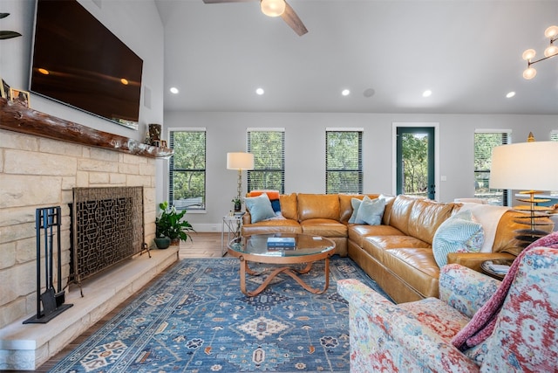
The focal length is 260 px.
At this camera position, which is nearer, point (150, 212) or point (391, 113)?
point (150, 212)

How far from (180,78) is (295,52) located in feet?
6.84

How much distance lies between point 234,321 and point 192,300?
56 cm

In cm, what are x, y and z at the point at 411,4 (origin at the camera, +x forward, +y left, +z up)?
(363, -187, 255)

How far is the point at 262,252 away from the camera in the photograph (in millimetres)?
2316

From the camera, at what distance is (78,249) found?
2090 mm

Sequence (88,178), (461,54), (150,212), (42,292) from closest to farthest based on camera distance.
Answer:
(42,292) → (88,178) → (150,212) → (461,54)

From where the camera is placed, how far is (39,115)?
1652 millimetres

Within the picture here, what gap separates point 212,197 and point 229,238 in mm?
1134

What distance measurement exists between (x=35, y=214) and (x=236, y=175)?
3.80m

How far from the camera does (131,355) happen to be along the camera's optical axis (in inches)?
62.2

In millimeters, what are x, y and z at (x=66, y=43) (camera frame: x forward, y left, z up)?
(2045, 1684, 1134)

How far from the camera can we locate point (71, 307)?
180 cm

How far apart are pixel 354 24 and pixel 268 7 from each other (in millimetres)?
2391

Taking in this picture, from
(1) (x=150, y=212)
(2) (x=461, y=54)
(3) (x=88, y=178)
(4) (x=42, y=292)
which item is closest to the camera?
(4) (x=42, y=292)

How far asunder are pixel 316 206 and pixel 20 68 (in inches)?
141

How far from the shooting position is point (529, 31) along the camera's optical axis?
13.1 feet

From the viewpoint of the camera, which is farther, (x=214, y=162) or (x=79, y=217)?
(x=214, y=162)

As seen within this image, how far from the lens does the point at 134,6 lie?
3037mm

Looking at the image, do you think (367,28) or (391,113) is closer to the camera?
(367,28)

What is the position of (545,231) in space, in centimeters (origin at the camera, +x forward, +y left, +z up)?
(181, -187, -31)

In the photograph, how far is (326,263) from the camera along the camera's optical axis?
2498 millimetres

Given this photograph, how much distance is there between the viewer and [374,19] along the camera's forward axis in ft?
12.4
